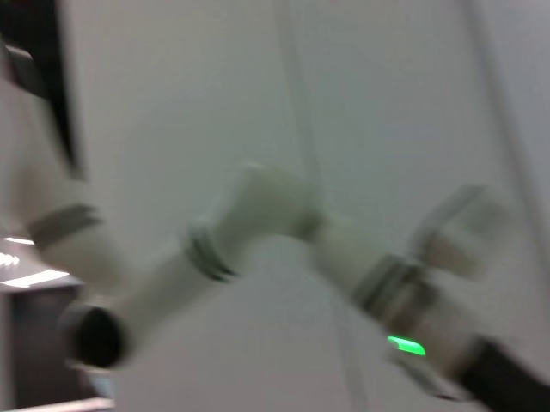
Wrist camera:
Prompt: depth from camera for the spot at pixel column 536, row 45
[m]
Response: About 0.849 m.

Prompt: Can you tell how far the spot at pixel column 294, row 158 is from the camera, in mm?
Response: About 924 mm.

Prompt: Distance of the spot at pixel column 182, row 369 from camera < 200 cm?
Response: Yes.

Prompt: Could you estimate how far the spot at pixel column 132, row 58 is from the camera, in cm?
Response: About 93.1 cm.

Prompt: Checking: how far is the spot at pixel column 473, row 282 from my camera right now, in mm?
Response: About 904 mm.

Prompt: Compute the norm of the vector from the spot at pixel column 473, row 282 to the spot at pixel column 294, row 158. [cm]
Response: About 37.9 cm.

